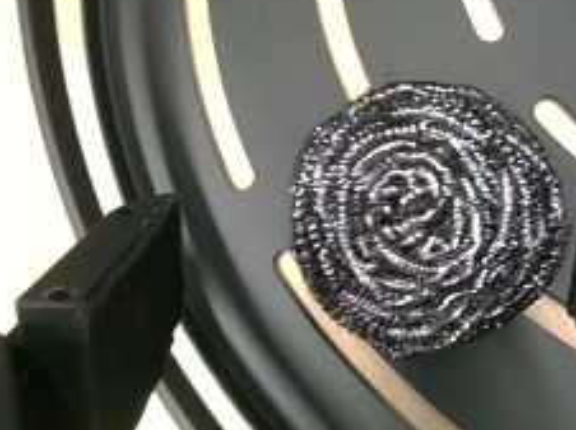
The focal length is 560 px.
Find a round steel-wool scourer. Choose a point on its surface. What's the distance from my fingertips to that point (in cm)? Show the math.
Where the fingertips would meet: pixel (366, 217), depth ≈ 11.2 cm
Round steel-wool scourer: pixel (434, 230), depth ≈ 10.9 cm
Ahead = object depth - fingertip depth = 10.9 - 11.2 = -0.3 cm
Right of the fingertips ≈ 1.3 cm
Down from the fingertips ≈ 0.2 cm
Total distance = √(ahead² + right² + down²) = √((-0.3)² + 1.3² + 0.2²) = 1.3 cm
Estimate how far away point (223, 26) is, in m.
0.166
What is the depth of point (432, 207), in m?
0.109
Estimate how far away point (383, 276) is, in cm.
10.8
